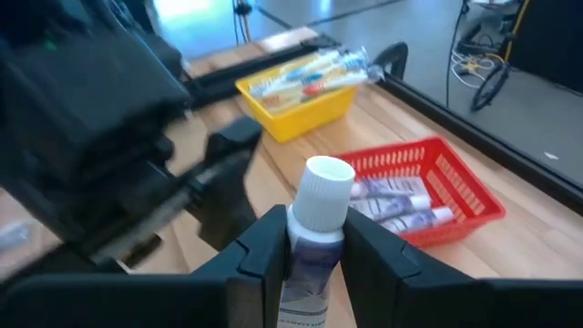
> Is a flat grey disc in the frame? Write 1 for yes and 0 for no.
0
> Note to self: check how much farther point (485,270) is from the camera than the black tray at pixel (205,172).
I can't spot any black tray.
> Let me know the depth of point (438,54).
90.4 in
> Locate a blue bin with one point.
I don't see a blue bin.
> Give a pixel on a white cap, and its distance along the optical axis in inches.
(326,187), 3.3 in
